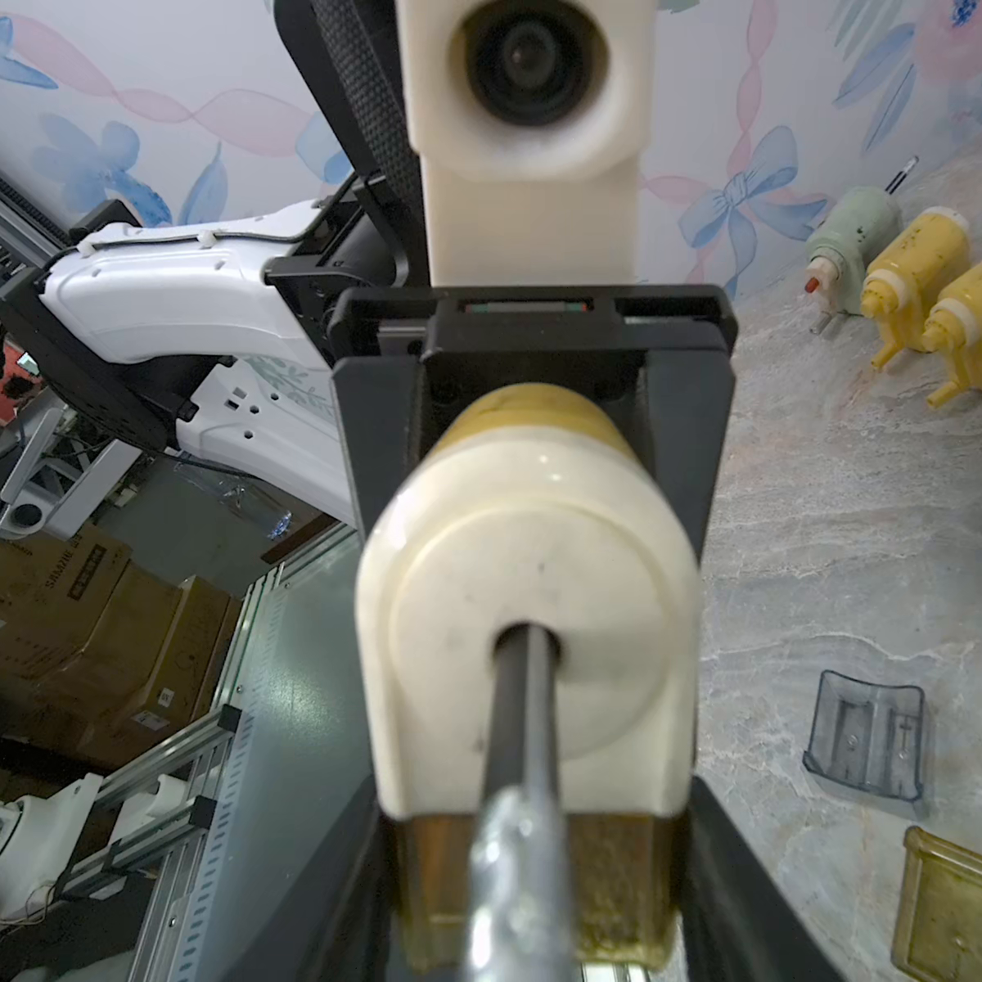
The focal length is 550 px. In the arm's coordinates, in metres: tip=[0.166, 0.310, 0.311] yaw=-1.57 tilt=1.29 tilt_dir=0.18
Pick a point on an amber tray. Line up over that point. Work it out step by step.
Amber tray: at (618, 885)
Where the gripper would land: (552, 805)
Gap right in the image ≈ 0.014 m
Gap up in the image ≈ -0.013 m
Image right, in the arm's axes = (cos(yaw), sin(yaw)) = (cos(-1.57), sin(-1.57)) = (0.001, -1.000)
Image up, in the arm's axes = (-sin(yaw), cos(yaw)) = (1.000, 0.001)
Move = gap right × image right + gap up × image up = 0.014 × (0.001, -1.000) + (-0.013) × (1.000, 0.001) = (-0.013, -0.014) m
Goal = tip + move = (0.166, 0.310) + (-0.013, -0.014) = (0.153, 0.296) m
Length of the move = √((-0.013)² + (-0.014)²) = 0.019 m
Lined up to begin with (within 0.02 m)? 0.019 < 0.02, so yes
